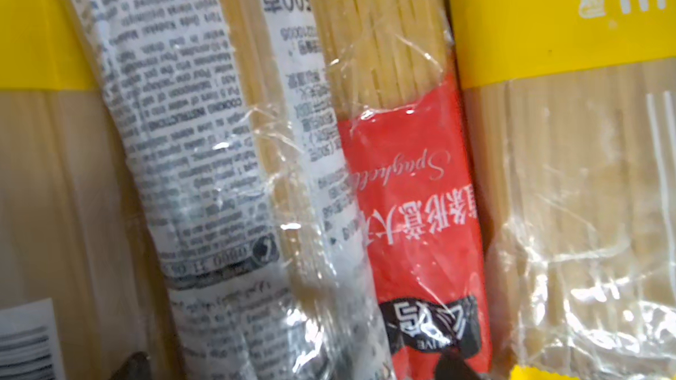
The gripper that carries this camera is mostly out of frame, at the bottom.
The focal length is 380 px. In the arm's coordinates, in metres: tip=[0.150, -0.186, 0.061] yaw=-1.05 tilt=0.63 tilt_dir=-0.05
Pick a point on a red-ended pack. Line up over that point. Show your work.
Red-ended pack: pixel (404, 145)
Spot straight below the gripper: (284, 370)
Error right in the image: about 0.049 m
Error up in the image: about 0.055 m
Image right, in the arm's axes = (cos(yaw), sin(yaw)) = (cos(-1.05), sin(-1.05)) = (0.498, -0.867)
Image up, in the arm's axes = (-sin(yaw), cos(yaw)) = (0.867, 0.498)
Move = error right * image right + error up * image up = 0.049 * (0.498, -0.867) + 0.055 * (0.867, 0.498) = (0.072, -0.015) m
Target = tip + move = (0.150, -0.186) + (0.072, -0.015) = (0.222, -0.201) m
Distance to move = sqrt(0.072^2 + (-0.015)^2) = 0.074 m
Lined up to begin with (within 0.02 m)? 0.074 >= 0.02, so no
